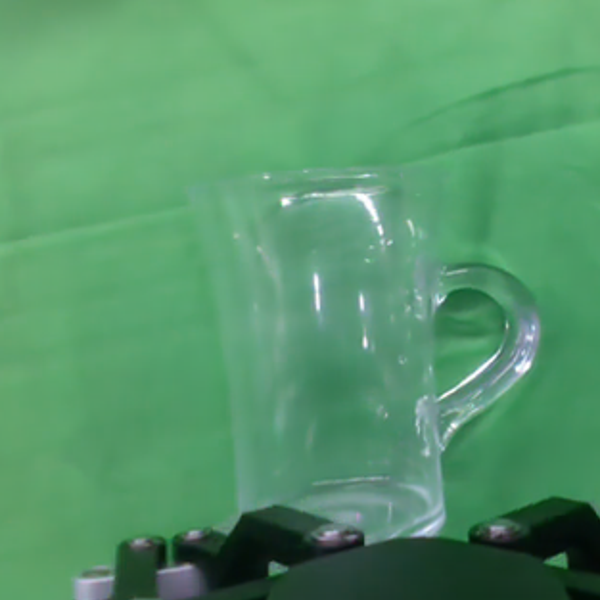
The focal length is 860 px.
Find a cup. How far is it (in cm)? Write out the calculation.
Position in the image: (334, 284)
Edges: (229, 372), (540, 324)
Span in the image = sqrt((540 - 229)^2 + (372 - 324)^2) = 315 px
Real span: about 12.5 cm
Depth = focal length * real span / span in the image = 860 * 12.5 / 315 = 34.1 cm
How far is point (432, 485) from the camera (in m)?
0.339
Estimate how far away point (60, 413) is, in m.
0.351
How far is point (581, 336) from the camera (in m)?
0.338
